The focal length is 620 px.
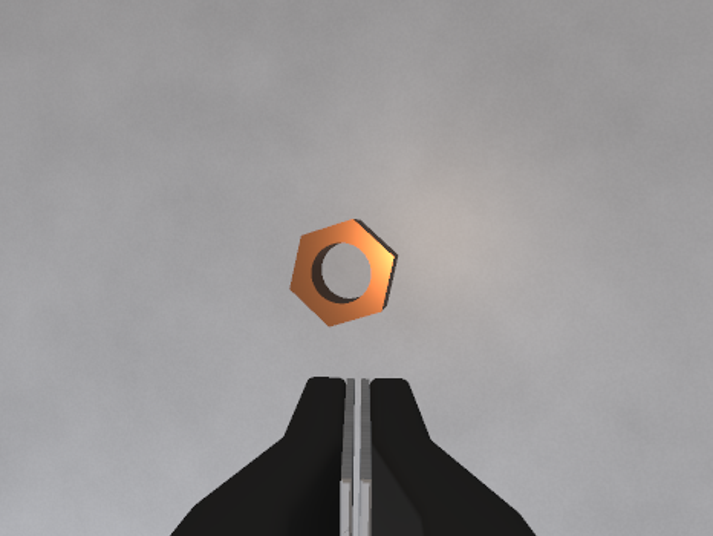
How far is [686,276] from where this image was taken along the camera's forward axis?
0.165m

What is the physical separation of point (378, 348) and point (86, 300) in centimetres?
9.2

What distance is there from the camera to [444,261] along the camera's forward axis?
175 millimetres

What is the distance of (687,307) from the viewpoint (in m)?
0.166

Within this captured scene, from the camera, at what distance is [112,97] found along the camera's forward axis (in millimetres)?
188

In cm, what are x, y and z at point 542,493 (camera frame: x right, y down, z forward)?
(5.1, 6.2, 17.5)

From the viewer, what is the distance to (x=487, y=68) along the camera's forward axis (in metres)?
0.170

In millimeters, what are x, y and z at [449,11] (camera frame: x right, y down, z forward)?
(26, -71, 171)

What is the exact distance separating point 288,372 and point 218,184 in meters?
0.059

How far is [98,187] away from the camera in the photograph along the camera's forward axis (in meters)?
0.190

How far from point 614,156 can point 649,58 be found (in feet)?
0.089

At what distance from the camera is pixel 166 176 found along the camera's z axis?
186 millimetres

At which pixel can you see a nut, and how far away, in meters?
(317, 287), 0.170 meters

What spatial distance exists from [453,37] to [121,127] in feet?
0.335

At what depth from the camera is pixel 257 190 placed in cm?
18.2
